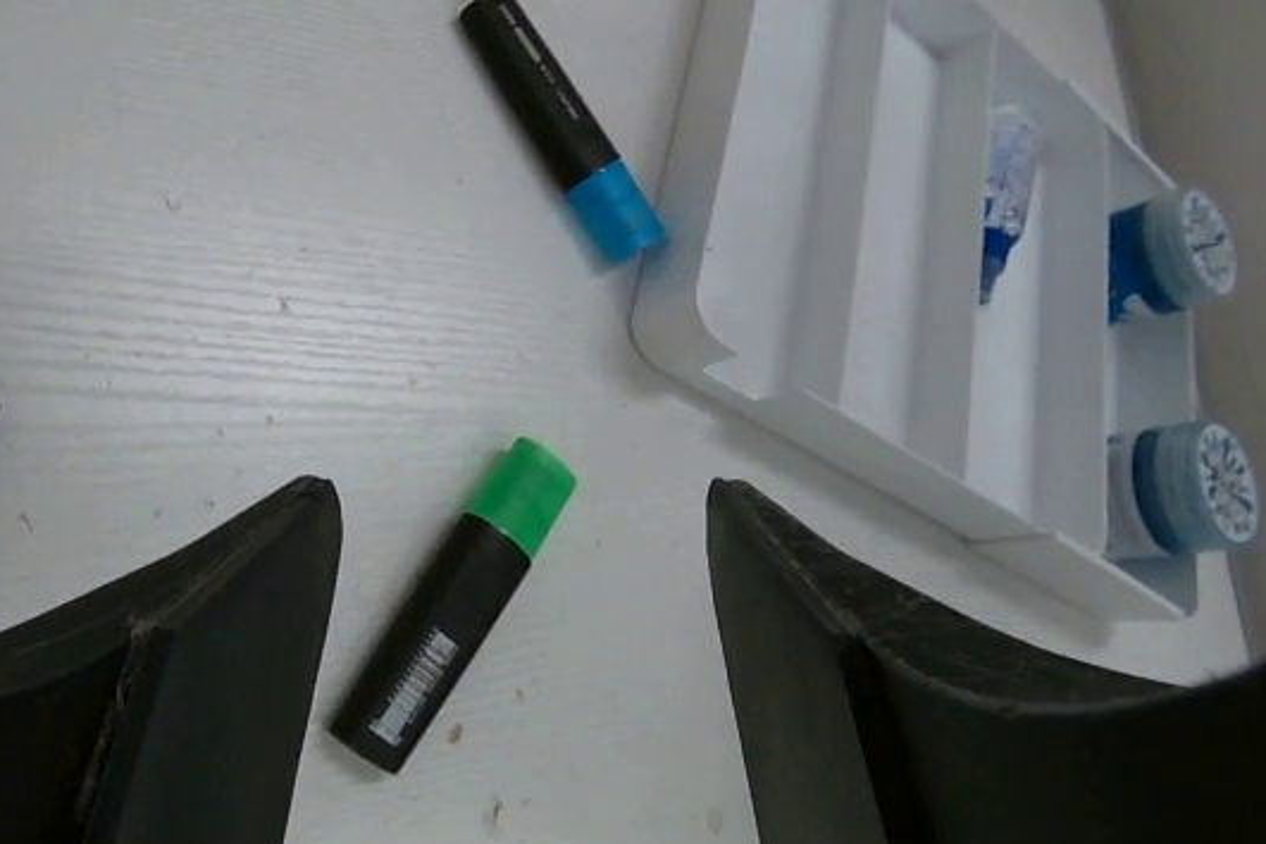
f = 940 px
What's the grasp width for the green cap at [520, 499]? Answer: 2.5 cm
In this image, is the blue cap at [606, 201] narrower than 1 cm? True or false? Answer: False
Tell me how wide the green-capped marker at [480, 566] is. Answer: 2.5 cm
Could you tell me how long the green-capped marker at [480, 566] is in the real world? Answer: 10.4 cm
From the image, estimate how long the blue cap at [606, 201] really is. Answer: 3.2 cm
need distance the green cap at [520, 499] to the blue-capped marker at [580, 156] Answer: 12.6 cm
